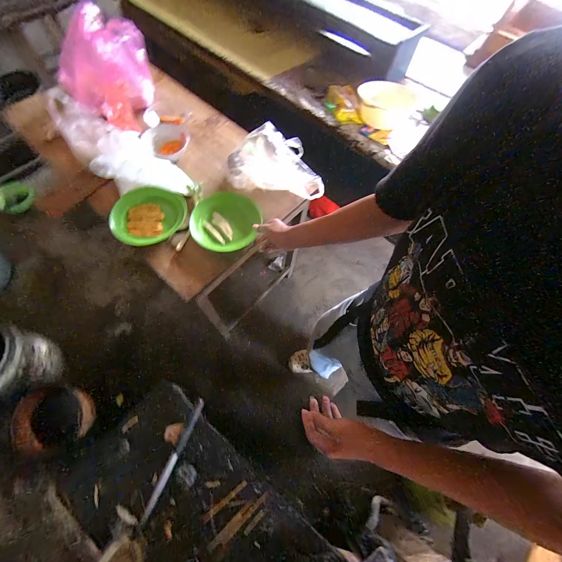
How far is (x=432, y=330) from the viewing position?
26.8 cm

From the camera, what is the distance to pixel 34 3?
1.442 m

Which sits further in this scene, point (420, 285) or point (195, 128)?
point (195, 128)

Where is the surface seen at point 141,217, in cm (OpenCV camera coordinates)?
(-43.1, -19.5, 76.1)

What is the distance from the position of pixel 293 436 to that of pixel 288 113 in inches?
52.04

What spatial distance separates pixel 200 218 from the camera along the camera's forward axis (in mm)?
776

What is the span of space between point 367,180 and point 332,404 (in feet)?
3.042

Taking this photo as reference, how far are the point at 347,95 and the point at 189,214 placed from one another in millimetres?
923

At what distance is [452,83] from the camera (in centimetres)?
133.5

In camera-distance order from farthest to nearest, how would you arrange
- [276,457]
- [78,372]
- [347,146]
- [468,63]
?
[468,63], [78,372], [347,146], [276,457]

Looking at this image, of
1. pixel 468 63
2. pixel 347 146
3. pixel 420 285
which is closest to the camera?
pixel 420 285

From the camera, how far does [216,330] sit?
134.6 cm

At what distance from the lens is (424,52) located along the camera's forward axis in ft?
3.969

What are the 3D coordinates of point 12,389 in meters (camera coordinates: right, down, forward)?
(-1.096, 0.445, 1.007)

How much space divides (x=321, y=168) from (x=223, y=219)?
0.528 meters

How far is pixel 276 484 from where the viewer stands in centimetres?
80.3

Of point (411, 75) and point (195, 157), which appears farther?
point (411, 75)

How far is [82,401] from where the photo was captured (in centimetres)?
113.0

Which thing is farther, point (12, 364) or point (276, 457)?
point (12, 364)

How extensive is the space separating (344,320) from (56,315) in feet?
4.545

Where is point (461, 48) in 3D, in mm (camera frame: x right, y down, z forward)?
(904, -1167, 1239)

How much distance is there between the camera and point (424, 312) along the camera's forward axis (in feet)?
0.878

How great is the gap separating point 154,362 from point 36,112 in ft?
3.927
